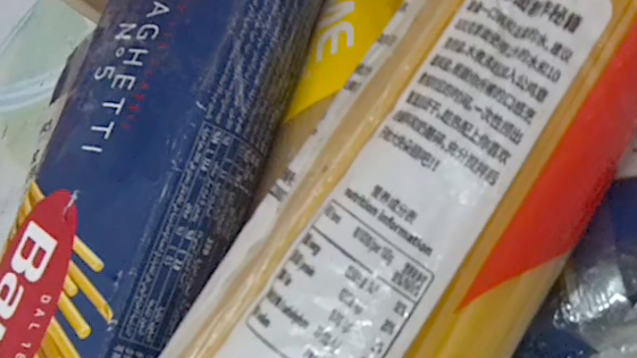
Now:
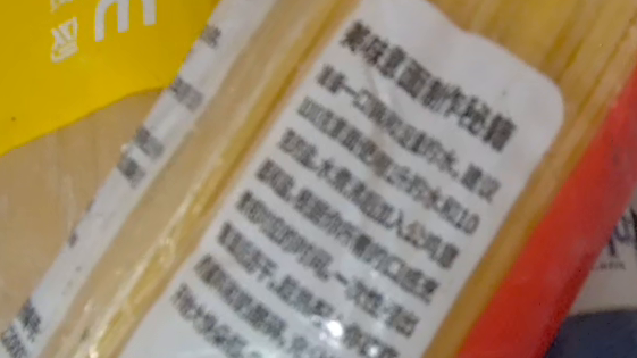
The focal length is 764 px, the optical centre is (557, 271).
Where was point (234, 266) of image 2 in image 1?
[416, 109]
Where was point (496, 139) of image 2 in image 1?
[571, 26]
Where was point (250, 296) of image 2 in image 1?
[425, 122]
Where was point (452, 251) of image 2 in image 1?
[544, 92]
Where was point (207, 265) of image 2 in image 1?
[400, 114]
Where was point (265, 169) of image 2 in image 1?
[435, 60]
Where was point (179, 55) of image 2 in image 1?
hidden
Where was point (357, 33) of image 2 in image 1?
out of view
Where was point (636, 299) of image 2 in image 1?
out of view
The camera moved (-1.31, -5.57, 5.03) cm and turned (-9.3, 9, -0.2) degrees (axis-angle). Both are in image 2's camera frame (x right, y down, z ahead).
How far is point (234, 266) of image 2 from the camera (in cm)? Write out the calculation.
In image 1: (416, 109)
Lens distortion: small, but non-square pixels can throw off triangulation
Depth ≈ 9.6 cm
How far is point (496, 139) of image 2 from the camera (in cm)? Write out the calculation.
In image 1: (571, 26)
Lens distortion: small, but non-square pixels can throw off triangulation
Depth ≈ 9.4 cm
